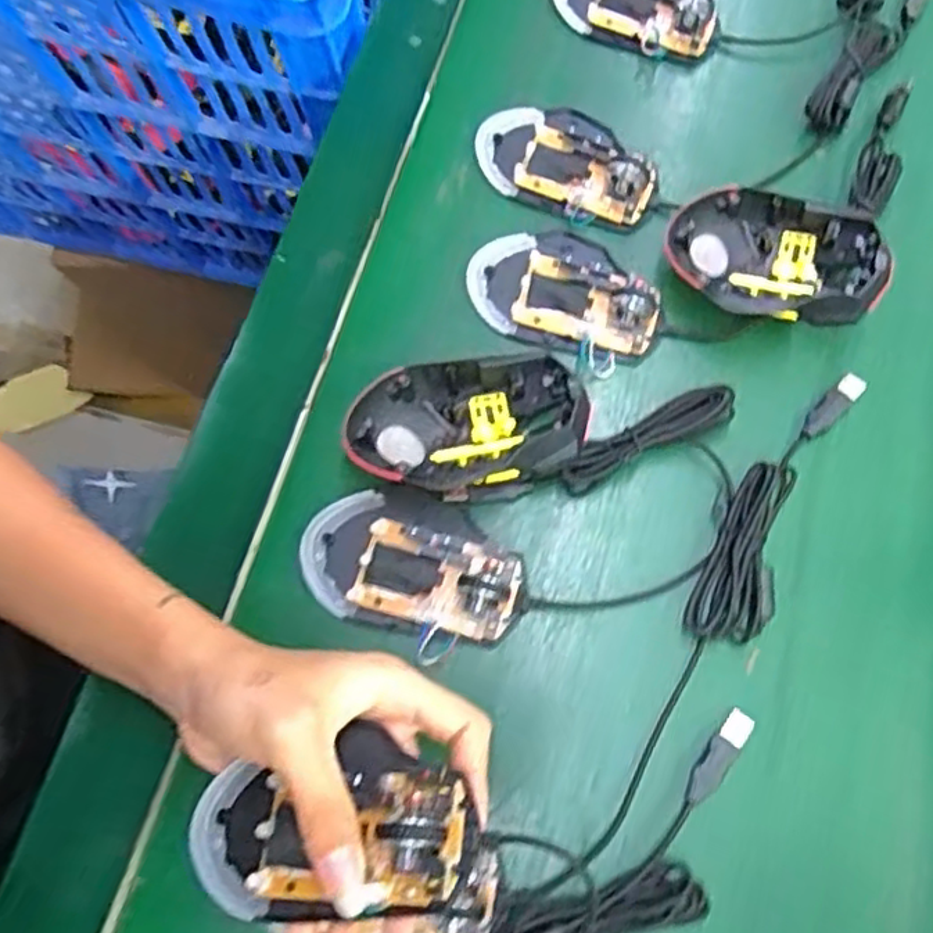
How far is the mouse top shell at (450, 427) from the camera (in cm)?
41.2
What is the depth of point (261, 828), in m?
0.290
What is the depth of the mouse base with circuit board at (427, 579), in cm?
40.0
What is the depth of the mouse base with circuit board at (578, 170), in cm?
47.8
